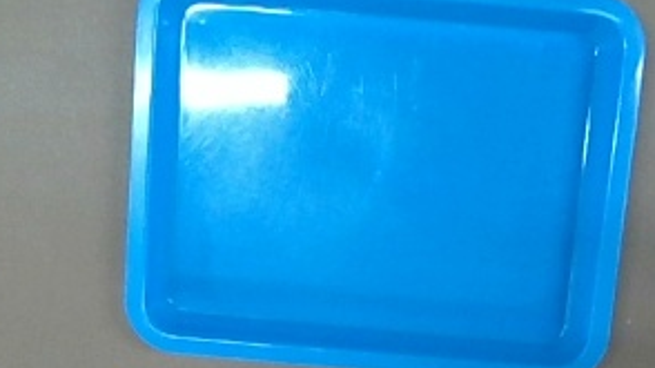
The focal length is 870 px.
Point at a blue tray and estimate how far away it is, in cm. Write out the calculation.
Location: (379, 161)
Edge pixels: (131, 150), (626, 192)
Span in pixels = sqrt((626 - 131)^2 + (192 - 150)^2) = 497 px
Actual span ≈ 33.2 cm
Distance from the camera = focal length * actual span / span in pixels = 870 * 33.2 / 497 = 58.1 cm
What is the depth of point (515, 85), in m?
0.594
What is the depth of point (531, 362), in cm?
59.9
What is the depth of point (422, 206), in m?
0.607
